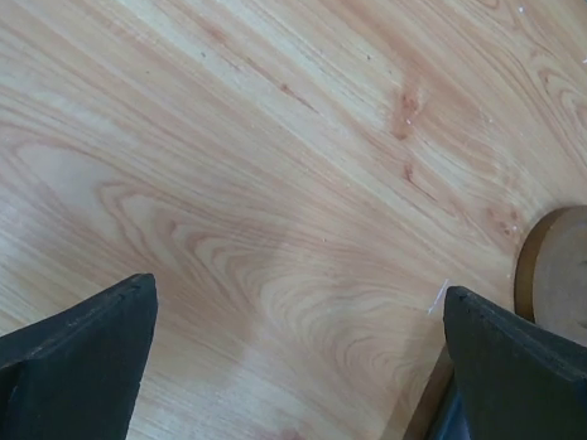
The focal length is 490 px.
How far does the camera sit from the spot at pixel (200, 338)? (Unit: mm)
~199 mm.

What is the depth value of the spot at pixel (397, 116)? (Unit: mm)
~251 mm.

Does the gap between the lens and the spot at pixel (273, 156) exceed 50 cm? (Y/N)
N.

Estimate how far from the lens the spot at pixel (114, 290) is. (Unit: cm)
~13.0 cm.

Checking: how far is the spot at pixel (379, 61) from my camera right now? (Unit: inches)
~9.8 in.

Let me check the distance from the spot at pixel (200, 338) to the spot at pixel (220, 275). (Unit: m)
~0.027 m.

